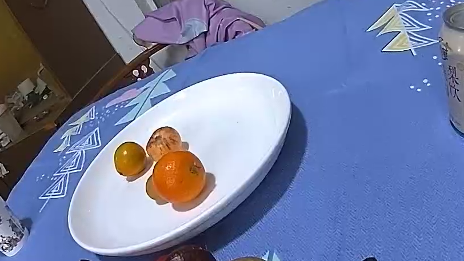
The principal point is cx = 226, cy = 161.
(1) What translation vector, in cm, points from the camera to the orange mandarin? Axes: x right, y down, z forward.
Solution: [-4.3, 0.7, 28.8]
